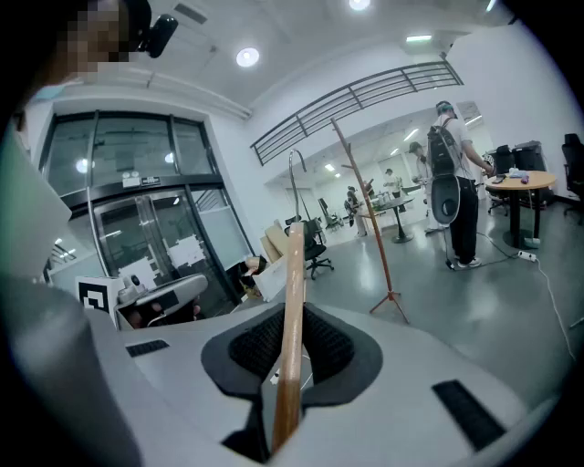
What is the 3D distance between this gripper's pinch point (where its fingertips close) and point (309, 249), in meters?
2.793

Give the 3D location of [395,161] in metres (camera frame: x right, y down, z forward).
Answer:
(5.262, -3.716, 5.699)

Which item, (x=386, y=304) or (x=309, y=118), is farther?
(x=309, y=118)

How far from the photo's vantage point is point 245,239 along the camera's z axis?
3.401 metres

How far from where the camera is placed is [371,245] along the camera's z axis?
307.2 cm

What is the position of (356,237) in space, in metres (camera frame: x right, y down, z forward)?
(1.985, 0.132, 4.158)

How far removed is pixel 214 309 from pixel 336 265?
263.5 cm

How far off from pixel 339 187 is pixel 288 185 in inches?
114.40

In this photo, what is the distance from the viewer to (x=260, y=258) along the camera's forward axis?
2787mm

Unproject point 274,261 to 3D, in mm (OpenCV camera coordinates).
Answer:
(-510, 720, 3485)

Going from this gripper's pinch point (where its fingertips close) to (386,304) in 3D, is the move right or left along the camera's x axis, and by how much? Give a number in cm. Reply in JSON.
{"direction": "right", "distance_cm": 105.2}

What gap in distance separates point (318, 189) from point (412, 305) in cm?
697.9

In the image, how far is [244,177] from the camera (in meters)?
3.481

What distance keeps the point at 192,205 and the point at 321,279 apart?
9.673ft

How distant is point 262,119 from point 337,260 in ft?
15.912

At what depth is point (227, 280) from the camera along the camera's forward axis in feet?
8.461

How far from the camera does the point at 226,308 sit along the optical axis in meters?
2.439

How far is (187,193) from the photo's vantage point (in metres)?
2.320

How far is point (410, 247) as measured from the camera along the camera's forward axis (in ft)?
6.811

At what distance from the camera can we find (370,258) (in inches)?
98.80

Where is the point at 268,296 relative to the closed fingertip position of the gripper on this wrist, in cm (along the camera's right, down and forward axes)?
(-47.4, 115.8, 235.7)

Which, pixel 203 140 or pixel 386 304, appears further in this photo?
pixel 203 140

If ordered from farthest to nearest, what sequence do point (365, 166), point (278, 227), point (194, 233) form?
point (365, 166) > point (278, 227) > point (194, 233)

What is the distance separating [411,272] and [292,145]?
3969 mm

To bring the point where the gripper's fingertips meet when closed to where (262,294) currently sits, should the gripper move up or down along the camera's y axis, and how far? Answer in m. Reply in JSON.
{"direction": "down", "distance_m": 1.114}

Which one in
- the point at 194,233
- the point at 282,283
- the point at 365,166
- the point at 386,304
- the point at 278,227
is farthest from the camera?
the point at 365,166

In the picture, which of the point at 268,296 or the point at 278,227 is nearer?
the point at 268,296
